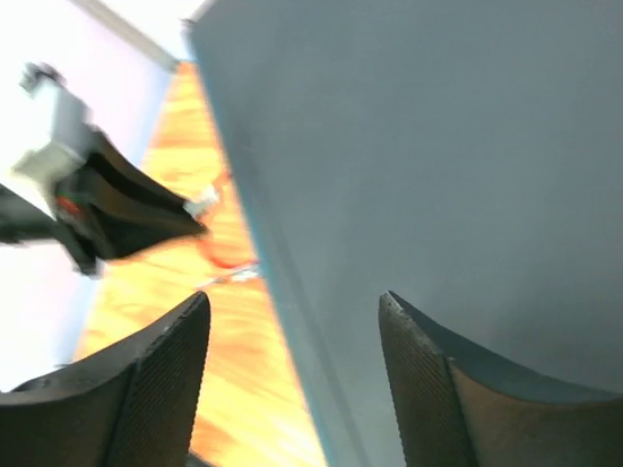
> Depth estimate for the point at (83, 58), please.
0.887 m.
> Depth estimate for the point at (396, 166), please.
0.226 m.
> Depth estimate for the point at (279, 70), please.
0.305 m.
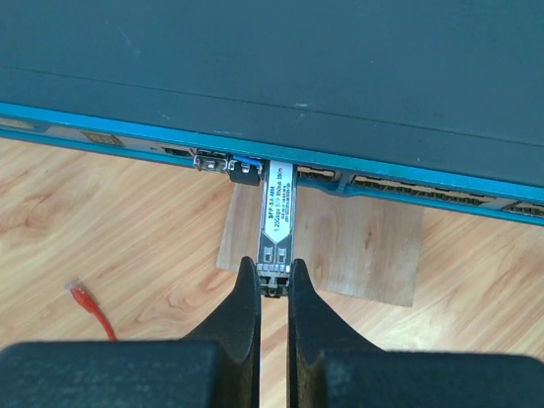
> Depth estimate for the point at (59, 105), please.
0.155 m.
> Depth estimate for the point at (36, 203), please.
0.470 m.
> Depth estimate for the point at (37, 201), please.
0.470 m.
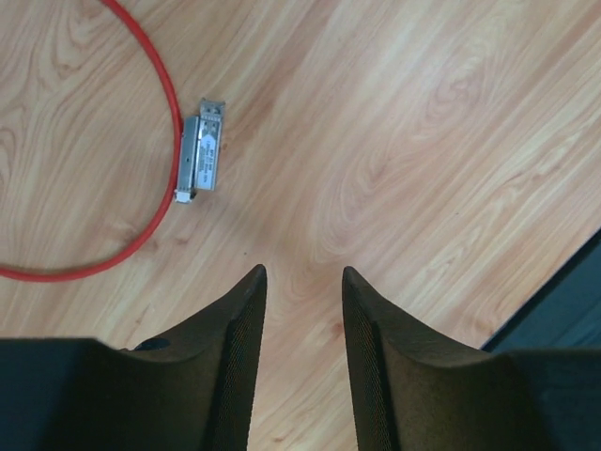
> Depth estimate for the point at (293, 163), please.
0.250 m.
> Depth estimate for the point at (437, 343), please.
0.078 m.
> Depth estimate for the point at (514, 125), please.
0.252 m.
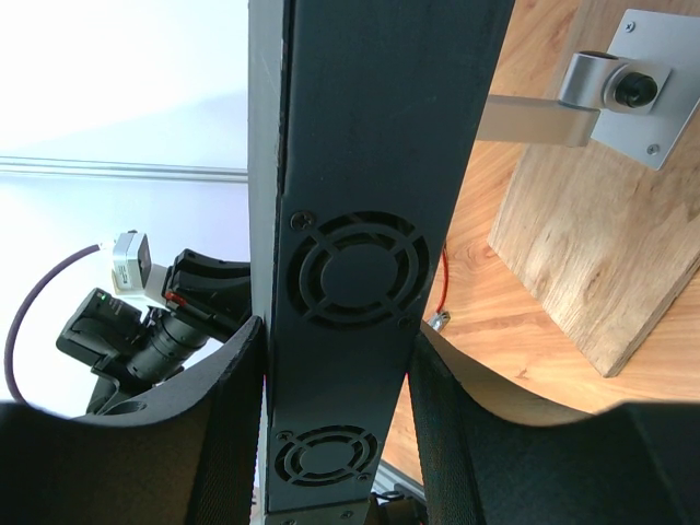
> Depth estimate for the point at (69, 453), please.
0.042 m.
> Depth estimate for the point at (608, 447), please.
0.036 m.
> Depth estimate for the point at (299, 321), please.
0.110 m.
